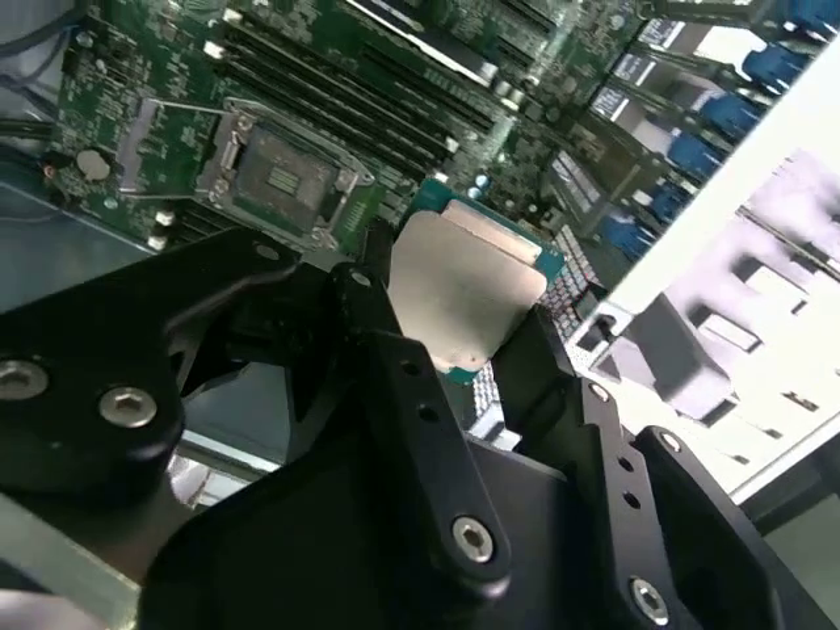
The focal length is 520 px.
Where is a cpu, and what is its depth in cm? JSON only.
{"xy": [466, 295], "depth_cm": 14.3}
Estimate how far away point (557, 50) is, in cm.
30.0
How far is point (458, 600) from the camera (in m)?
0.06
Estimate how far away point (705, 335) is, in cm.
41.6
